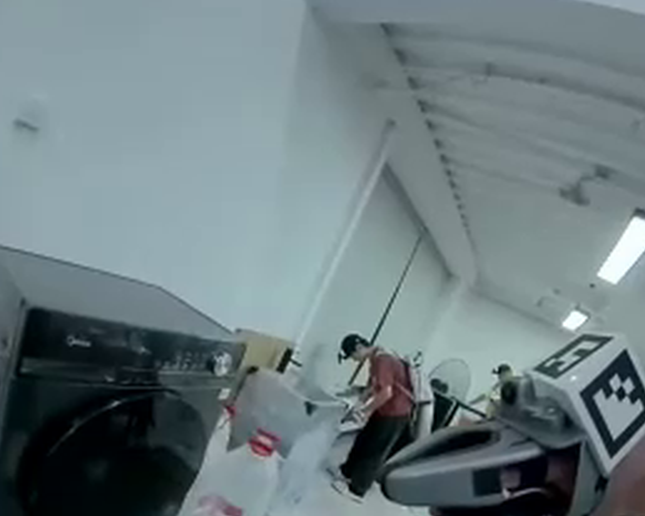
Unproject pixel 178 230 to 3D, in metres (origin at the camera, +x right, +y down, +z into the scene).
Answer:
(-0.619, -0.137, 1.589)

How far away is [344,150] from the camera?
2413 millimetres

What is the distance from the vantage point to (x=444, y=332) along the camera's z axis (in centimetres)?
543.2

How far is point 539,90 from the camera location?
1983mm

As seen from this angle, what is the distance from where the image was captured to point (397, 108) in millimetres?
2616

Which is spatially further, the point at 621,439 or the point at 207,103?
the point at 207,103

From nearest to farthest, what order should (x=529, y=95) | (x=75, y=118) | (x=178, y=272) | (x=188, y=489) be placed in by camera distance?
(x=188, y=489)
(x=75, y=118)
(x=178, y=272)
(x=529, y=95)

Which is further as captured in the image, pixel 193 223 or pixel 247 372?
pixel 247 372

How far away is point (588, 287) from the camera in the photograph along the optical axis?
3.883 m

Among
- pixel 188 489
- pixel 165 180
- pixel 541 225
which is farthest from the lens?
pixel 541 225

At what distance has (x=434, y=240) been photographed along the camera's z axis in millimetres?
4512

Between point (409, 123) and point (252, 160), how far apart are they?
1.425m

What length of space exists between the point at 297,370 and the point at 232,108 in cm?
164.8

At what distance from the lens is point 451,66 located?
218.9cm

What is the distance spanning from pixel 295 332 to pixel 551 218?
2.425m

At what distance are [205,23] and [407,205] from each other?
2.553m

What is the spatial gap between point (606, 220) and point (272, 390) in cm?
276.8

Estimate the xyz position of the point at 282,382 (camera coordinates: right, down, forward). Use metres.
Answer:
(-0.229, 0.724, 2.107)

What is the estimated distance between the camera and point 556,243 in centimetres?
347.2

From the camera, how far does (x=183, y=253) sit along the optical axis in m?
1.638

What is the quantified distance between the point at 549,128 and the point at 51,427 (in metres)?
2.754

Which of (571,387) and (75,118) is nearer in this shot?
(571,387)

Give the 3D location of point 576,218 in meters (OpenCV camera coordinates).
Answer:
(2.047, -0.409, 2.883)
